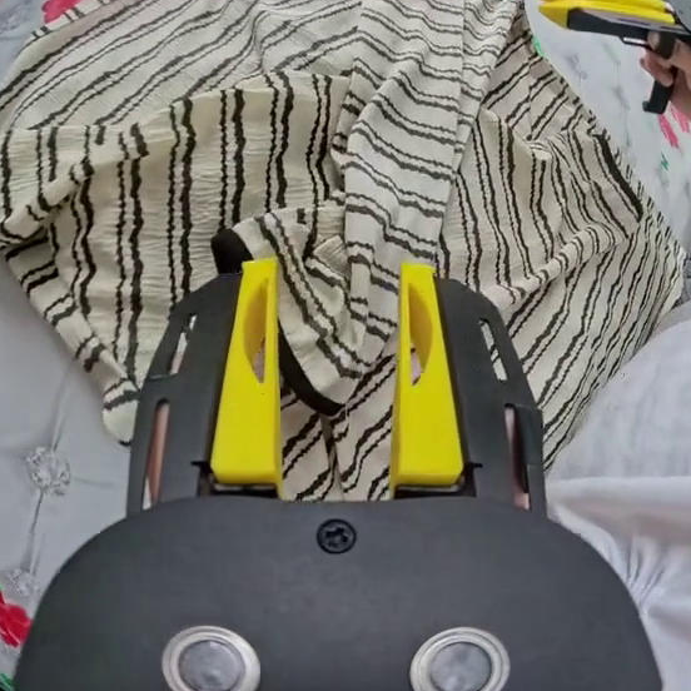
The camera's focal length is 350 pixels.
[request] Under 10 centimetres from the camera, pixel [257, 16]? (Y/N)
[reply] N.
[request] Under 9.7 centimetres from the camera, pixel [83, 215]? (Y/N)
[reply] N.
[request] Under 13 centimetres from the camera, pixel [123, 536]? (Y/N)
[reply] Y.
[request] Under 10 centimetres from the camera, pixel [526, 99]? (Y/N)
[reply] N.
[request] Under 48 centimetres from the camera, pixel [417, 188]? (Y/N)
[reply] Y.
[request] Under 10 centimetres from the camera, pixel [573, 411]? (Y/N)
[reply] N.
